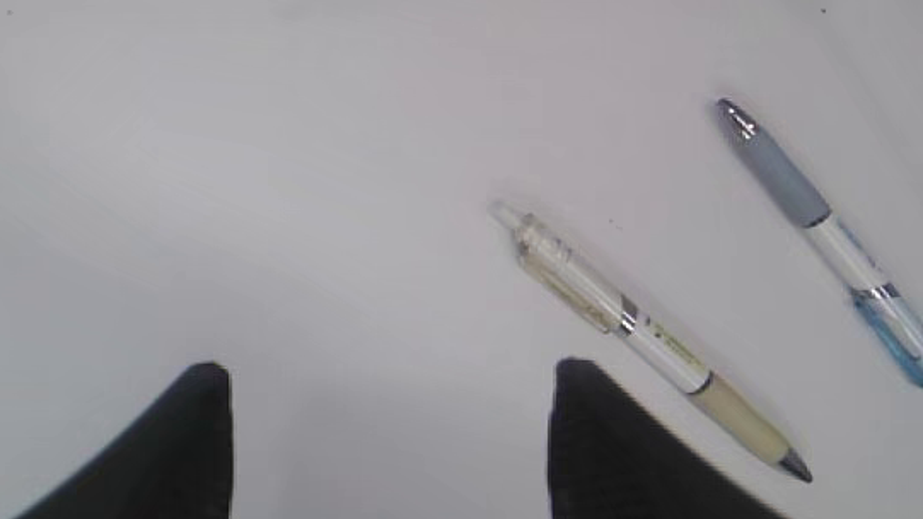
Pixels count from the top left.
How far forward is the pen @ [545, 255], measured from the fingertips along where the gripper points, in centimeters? 15.8 cm
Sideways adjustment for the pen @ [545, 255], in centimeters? Right by 5.3 cm
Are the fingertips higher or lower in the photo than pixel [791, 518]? Higher
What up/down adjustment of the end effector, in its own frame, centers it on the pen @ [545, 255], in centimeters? Down by 4.7 cm
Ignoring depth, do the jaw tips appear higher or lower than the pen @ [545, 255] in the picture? Lower
